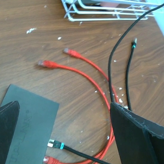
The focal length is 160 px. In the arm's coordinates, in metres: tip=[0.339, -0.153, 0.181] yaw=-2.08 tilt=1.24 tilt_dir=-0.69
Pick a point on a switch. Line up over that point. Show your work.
Switch: at (27, 122)
Where the gripper would land: (27, 119)
Gap right in the image ≈ 0.002 m
Gap up in the image ≈ -0.005 m
Image right, in the arm's axes = (cos(yaw), sin(yaw)) = (cos(-2.08), sin(-2.08)) = (-0.487, -0.873)
Image up, in the arm's axes = (-sin(yaw), cos(yaw)) = (0.873, -0.487)
Move = gap right × image right + gap up × image up = 0.002 × (-0.487, -0.873) + (-0.005) × (0.873, -0.487) = (-0.005, 0.001) m
New position = tip + move = (0.339, -0.153) + (-0.005, 0.001) = (0.334, -0.152) m
Length of the move = √((-0.005)² + 0.001²) = 0.005 m
Lined up to begin with (within 0.02 m)? 0.005 < 0.02, so yes
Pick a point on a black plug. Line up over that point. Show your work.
Black plug: at (54, 144)
Where the gripper would land: (27, 119)
Gap right in the image ≈ 0.054 m
Gap up in the image ≈ -0.041 m
Image right, in the arm's axes = (cos(yaw), sin(yaw)) = (cos(-2.08), sin(-2.08)) = (-0.487, -0.873)
Image up, in the arm's axes = (-sin(yaw), cos(yaw)) = (0.873, -0.487)
Move = gap right × image right + gap up × image up = 0.054 × (-0.487, -0.873) + (-0.041) × (0.873, -0.487) = (-0.062, -0.027) m
New position = tip + move = (0.339, -0.153) + (-0.062, -0.027) = (0.277, -0.180) m
Length of the move = √((-0.062)² + (-0.027)²) = 0.068 m
Lined up to begin with (within 0.02 m)? 0.068 ≥ 0.02, so no
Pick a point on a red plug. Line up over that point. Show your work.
Red plug: at (50, 160)
Where the gripper would land: (27, 119)
Gap right in the image ≈ 0.049 m
Gap up in the image ≈ -0.068 m
Image right, in the arm's axes = (cos(yaw), sin(yaw)) = (cos(-2.08), sin(-2.08)) = (-0.487, -0.873)
Image up, in the arm's axes = (-sin(yaw), cos(yaw)) = (0.873, -0.487)
Move = gap right × image right + gap up × image up = 0.049 × (-0.487, -0.873) + (-0.068) × (0.873, -0.487) = (-0.083, -0.010) m
New position = tip + move = (0.339, -0.153) + (-0.083, -0.010) = (0.256, -0.163) m
Length of the move = √((-0.083)² + (-0.010)²) = 0.084 m
Lined up to begin with (within 0.02 m)? 0.084 ≥ 0.02, so no
